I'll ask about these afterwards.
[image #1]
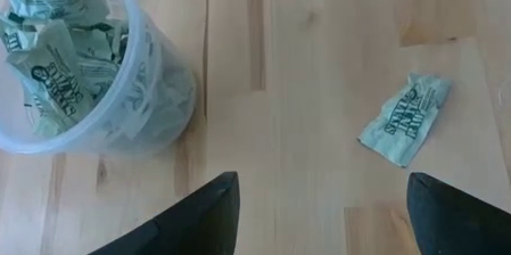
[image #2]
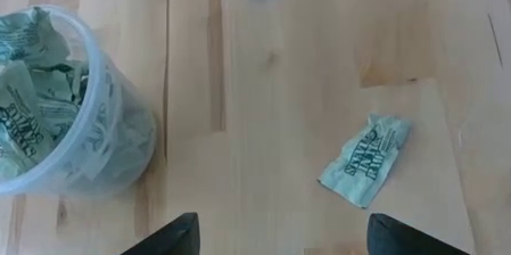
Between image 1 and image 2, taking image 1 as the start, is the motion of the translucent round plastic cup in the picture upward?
no
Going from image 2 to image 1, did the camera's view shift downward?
yes
